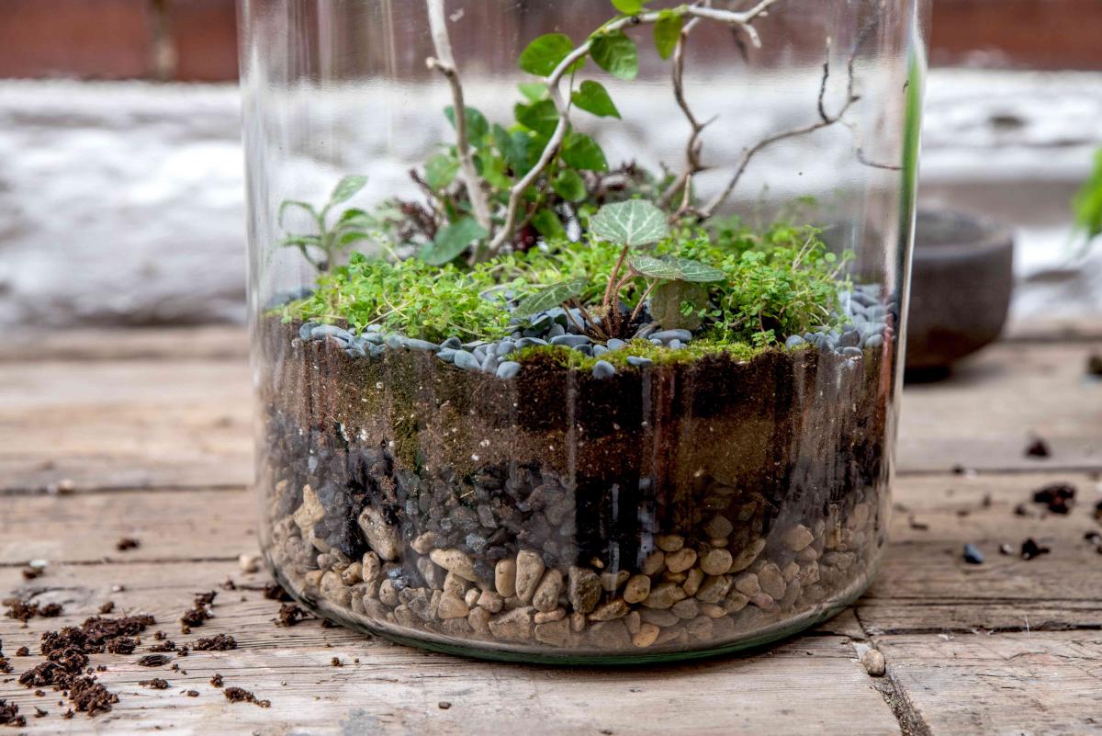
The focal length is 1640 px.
The physical length of the dark brown soil layer at (567, 469) comes to roughly 0.17 metres.
The real width of the small green plant at (326, 233) is roughly 0.03 metres.
The longest measurement of the bare twig at (793, 131) is around 0.07 metres.
In the real world, the longest dimension of the green moss is about 0.15 metres.
